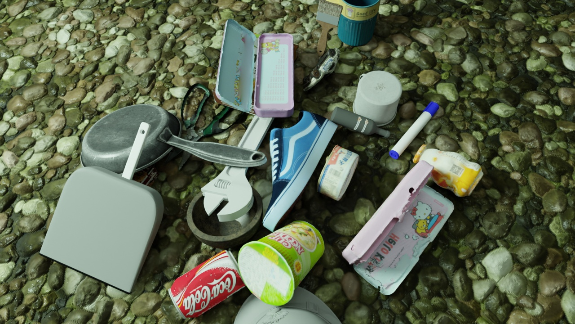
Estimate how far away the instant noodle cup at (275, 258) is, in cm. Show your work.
Edges: (307, 222), (254, 296)
True size ~ 13.4 cm
Size in pixels = sqrt((307 - 254)**2 + (296 - 222)**2) = 91 px
Focal length ~ 410 px
Depth = focal length * true size / size in pixels = 410 * 13.4 / 91 = 60.4 cm
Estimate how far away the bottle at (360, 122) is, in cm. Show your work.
Edges: (331, 113), (389, 135)
True size ~ 11.5 cm
Size in pixels = sqrt((389 - 331)**2 + (135 - 113)**2) = 62 px
Depth = focal length * true size / size in pixels = 410 * 11.5 / 62 = 76.0 cm
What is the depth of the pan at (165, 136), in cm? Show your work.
Edges: (80, 162), (264, 154)
True size ~ 32.2 cm
Size in pixels = sqrt((264 - 80)**2 + (162 - 154)**2) = 184 px
Depth = focal length * true size / size in pixels = 410 * 32.2 / 184 = 71.8 cm
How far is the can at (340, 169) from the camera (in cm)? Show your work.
Edges: (347, 149), (327, 195)
True size ~ 8.5 cm
Size in pixels = sqrt((347 - 327)**2 + (195 - 149)**2) = 50 px
Depth = focal length * true size / size in pixels = 410 * 8.5 / 50 = 69.7 cm
